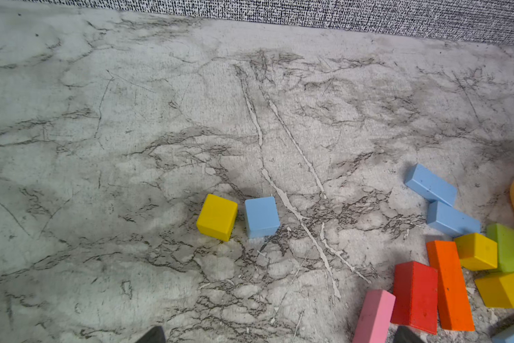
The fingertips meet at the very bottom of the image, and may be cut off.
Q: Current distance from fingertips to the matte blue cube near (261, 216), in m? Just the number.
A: 0.126
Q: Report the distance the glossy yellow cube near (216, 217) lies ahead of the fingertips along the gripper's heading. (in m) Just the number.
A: 0.117
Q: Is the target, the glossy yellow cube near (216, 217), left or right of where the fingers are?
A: left
